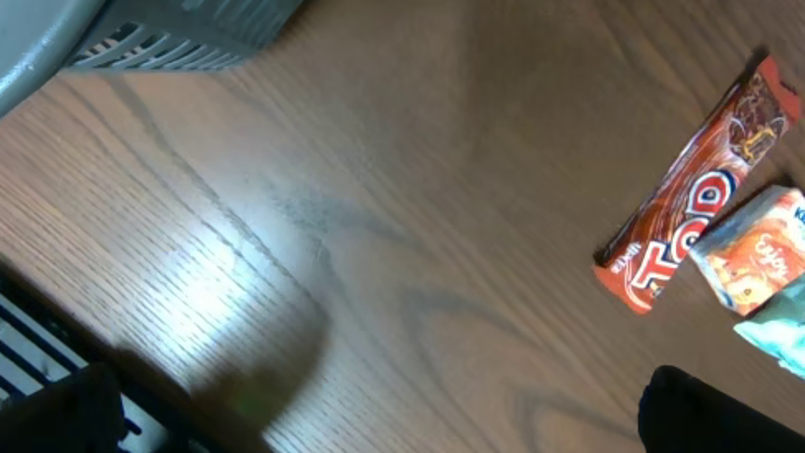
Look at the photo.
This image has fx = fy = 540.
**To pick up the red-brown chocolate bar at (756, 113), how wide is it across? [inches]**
1.6

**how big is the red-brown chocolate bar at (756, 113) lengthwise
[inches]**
6.7

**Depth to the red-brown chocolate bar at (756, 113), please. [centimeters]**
33.6

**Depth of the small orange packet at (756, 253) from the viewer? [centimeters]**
33.4

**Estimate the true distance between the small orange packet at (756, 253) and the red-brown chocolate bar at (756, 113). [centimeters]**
8.9

